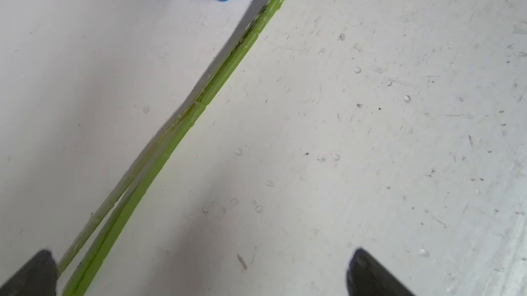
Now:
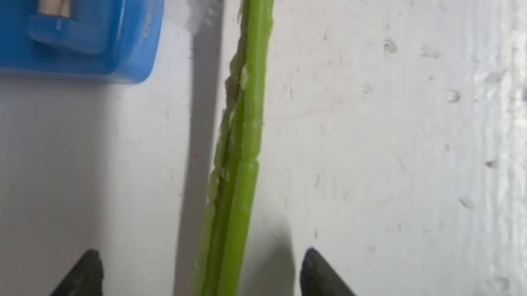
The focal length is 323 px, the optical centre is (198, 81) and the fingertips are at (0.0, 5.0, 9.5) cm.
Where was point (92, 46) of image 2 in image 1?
out of view
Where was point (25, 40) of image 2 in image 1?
out of view
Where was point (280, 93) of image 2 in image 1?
[282, 34]
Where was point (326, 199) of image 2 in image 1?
[279, 88]
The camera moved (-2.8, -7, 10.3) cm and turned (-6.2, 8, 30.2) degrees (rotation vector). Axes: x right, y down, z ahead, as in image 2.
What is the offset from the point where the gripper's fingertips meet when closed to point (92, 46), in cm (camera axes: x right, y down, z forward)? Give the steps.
In image 1: out of view, so can't triangulate
Depth by eye: about 8.9 cm
Right of the camera = (x - centre x) * depth / focal length = (92 - 198) * 8.9 / 323 = -2.9 cm
Down from the camera = (y - centre y) * depth / focal length = (46 - 81) * 8.9 / 323 = -1.0 cm
From the fingertips = (right, down, depth) - fingertips = (-2.9, -1.0, 8.9) - (0.0, 5.0, 9.5) = (-2.9, -6.0, -0.6) cm
Between the fingers? no
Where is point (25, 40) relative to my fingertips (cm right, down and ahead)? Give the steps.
In image 1: out of view, so can't triangulate
Depth by eye: about 9.6 cm
Right of the camera = (x - centre x) * depth / focal length = (25 - 198) * 9.6 / 323 = -5.1 cm
Down from the camera = (y - centre y) * depth / focal length = (40 - 81) * 9.6 / 323 = -1.2 cm
From the fingertips = (right, down, depth) - fingertips = (-5.1, -1.2, 9.6) - (0.0, 5.0, 9.5) = (-5.1, -6.2, 0.1) cm
Between the fingers? no
